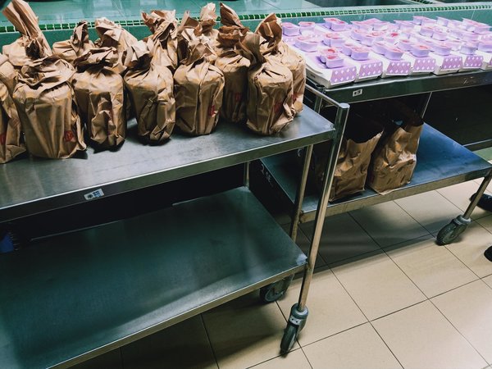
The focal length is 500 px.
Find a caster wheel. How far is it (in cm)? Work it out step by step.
Position in the image: (275, 290)
Endpoints: (261, 299), (293, 277)
Apparent span = √((293 - 261)² + (299 - 277)²) = 39 px
Real span ≈ 13.1 cm
Distance = focal length · real span / apparent span = 500 · 13.1 / 39 = 167.9 cm
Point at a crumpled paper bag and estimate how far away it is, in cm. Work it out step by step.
Position in the image: (47, 105)
Endpoints: (34, 38), (58, 157)
Apparent span = √((58 - 34)² + (157 - 38)²) = 121 px
Real span ≈ 25.8 cm
Distance = focal length · real span / apparent span = 500 · 25.8 / 121 = 106.6 cm
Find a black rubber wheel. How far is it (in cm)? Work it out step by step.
Position in the image: (289, 338)
Endpoints: (282, 354), (293, 325)
Apparent span = √((293 - 282)² + (354 - 325)²) = 31 px
Real span ≈ 9.8 cm
Distance = focal length · real span / apparent span = 500 · 9.8 / 31 = 158.1 cm
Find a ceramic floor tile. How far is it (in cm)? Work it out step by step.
Position in the image: (378, 285)
Endpoints: (334, 267), (419, 302)
Apparent span = √((419 - 334)² + (302 - 267)²) = 92 px
Real span ≈ 32.9 cm
Distance = focal length · real span / apparent span = 500 · 32.9 / 92 = 178.8 cm
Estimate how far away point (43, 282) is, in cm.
137.9
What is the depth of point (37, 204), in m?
1.028
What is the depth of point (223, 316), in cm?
168.1
